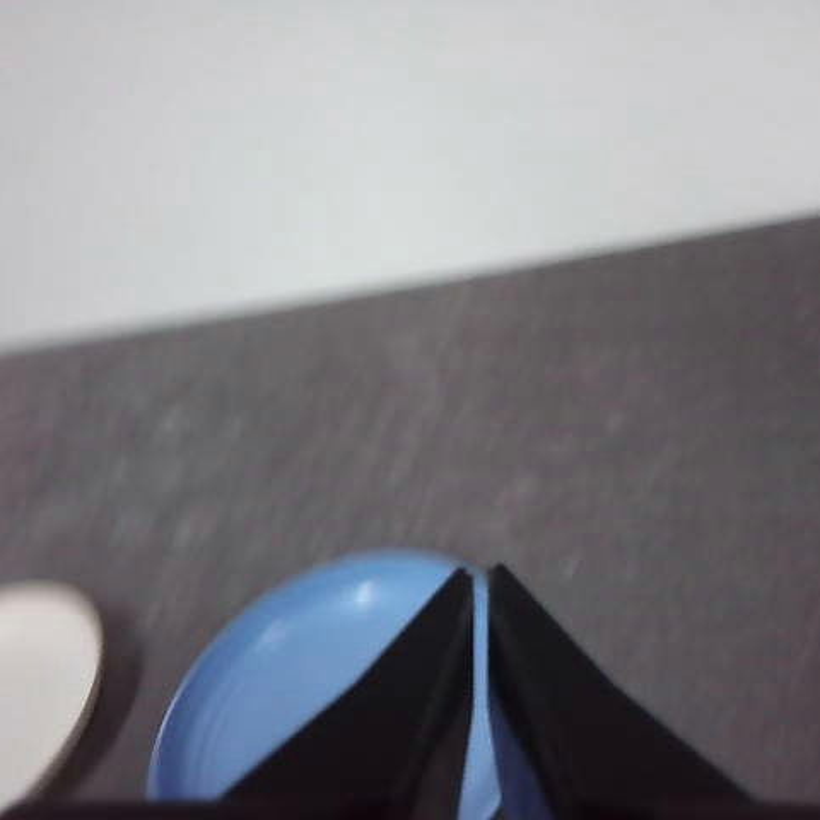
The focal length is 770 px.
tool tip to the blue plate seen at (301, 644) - 362mm
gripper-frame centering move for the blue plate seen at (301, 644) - left by 103mm and down by 221mm
